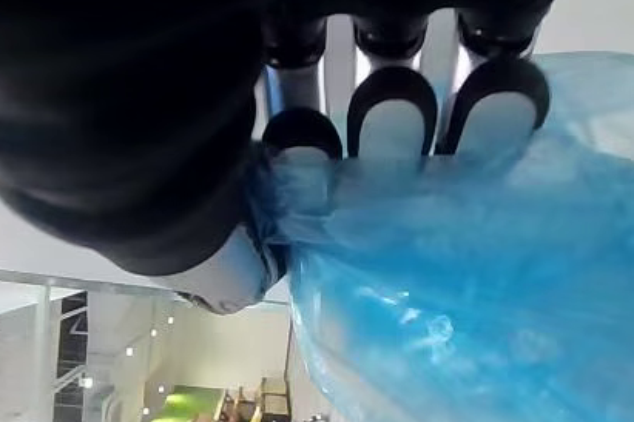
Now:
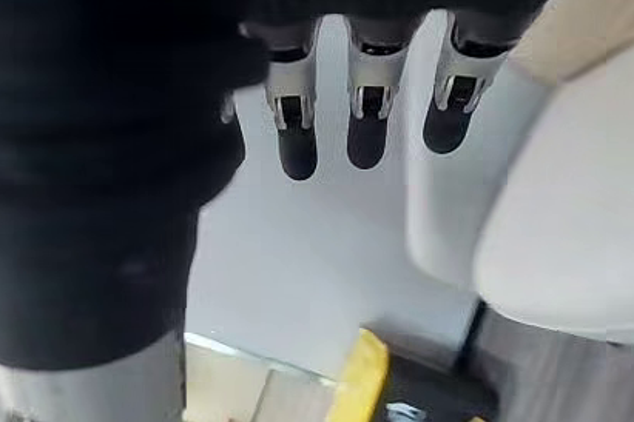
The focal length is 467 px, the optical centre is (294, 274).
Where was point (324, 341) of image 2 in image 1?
hidden
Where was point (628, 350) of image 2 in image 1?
out of view
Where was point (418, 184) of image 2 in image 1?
hidden
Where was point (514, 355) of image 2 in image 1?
hidden
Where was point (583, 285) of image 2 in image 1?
hidden
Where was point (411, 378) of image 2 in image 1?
hidden
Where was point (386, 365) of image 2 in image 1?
hidden
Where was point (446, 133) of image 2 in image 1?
on the gripper
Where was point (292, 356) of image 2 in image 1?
hidden
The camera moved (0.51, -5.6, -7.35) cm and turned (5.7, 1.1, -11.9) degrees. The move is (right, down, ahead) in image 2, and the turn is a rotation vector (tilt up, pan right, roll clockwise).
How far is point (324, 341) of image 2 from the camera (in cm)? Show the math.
Match in image 1: hidden, so can't triangulate
Depth ~ 165.2 cm
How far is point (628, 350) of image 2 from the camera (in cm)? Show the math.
Match in image 1: out of view, so can't triangulate
Depth ~ 99.5 cm
